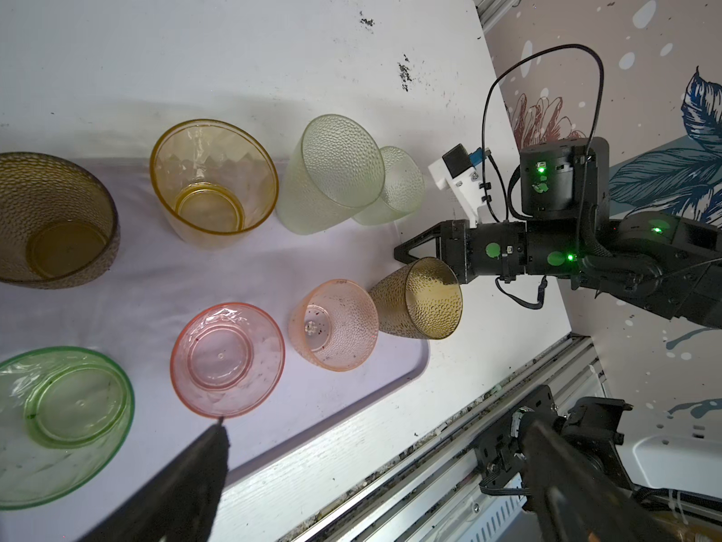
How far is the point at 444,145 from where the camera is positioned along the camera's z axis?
51.1 centimetres

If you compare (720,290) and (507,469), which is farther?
(507,469)

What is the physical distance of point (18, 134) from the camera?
0.248 meters

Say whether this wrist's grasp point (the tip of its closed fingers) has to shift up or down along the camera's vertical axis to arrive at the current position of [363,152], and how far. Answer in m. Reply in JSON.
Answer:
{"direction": "up", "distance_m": 0.152}

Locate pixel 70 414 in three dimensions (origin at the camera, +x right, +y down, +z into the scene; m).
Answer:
(-0.207, 0.096, 0.231)

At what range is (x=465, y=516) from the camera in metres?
0.387

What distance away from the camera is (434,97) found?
1.709 feet

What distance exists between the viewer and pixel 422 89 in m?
0.507

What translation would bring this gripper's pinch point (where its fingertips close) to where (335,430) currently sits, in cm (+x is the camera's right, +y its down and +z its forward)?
(-3.0, 10.9, 23.3)

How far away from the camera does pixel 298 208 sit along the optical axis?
280 millimetres

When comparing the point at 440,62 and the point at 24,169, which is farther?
the point at 440,62

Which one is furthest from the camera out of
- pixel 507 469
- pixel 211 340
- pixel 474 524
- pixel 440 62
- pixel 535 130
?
pixel 535 130

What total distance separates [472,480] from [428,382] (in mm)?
136

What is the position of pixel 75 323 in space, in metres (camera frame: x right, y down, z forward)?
(-0.216, 0.037, 0.243)

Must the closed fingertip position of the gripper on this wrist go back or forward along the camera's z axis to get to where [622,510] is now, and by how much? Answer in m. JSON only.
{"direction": "back", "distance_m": 0.034}

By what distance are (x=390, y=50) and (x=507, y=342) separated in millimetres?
486

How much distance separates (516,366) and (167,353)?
0.488 meters

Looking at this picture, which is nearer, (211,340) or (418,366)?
(211,340)

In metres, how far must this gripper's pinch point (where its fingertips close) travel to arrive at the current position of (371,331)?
0.191

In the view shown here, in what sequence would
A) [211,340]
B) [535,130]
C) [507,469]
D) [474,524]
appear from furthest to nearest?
1. [535,130]
2. [507,469]
3. [474,524]
4. [211,340]

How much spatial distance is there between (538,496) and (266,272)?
284mm

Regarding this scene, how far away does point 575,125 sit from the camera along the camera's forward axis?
0.601 metres

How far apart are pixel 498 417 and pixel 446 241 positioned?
0.278 m

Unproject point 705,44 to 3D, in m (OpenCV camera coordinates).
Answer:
(0.527, -0.324, 0.430)

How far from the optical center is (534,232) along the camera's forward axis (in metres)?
0.285

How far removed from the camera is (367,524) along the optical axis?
1.069ft

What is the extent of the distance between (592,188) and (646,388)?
583 millimetres
